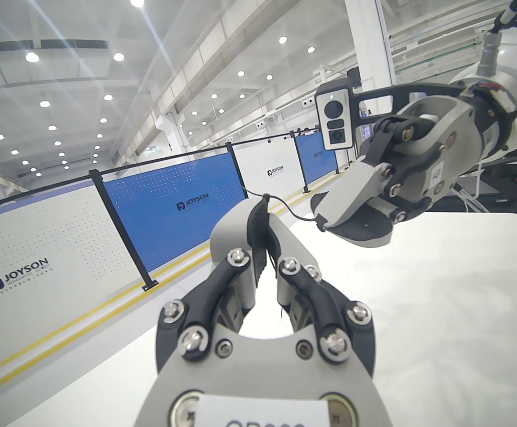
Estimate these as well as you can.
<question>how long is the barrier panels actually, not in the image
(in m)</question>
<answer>1.44 metres, roughly.</answer>
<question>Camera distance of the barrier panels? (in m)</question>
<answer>The depth is 2.10 metres.</answer>
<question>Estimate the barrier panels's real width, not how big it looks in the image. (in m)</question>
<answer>Just about 0.94 metres.</answer>
